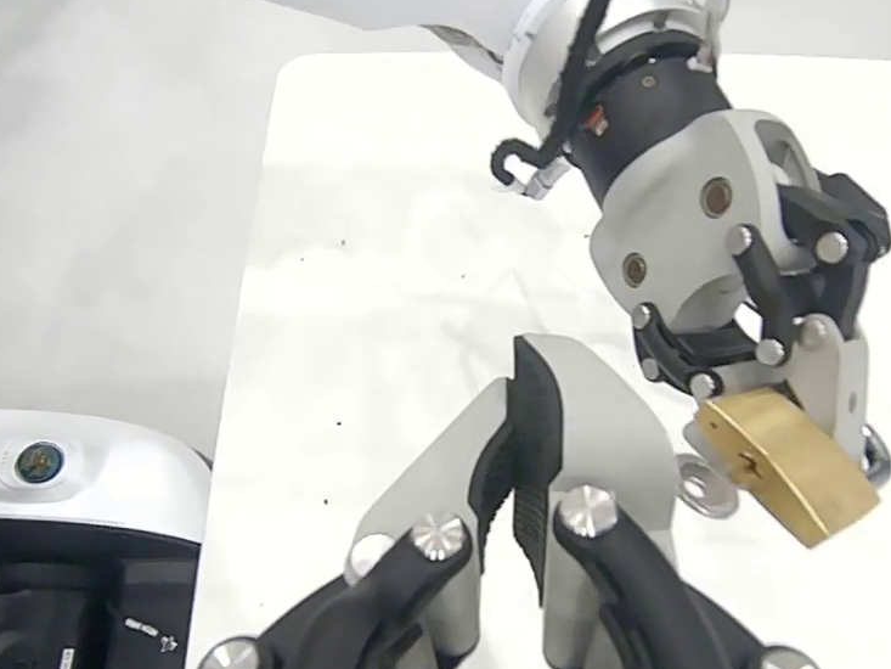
longest extent of the brass padlock at pixel (767, 445):
47 mm
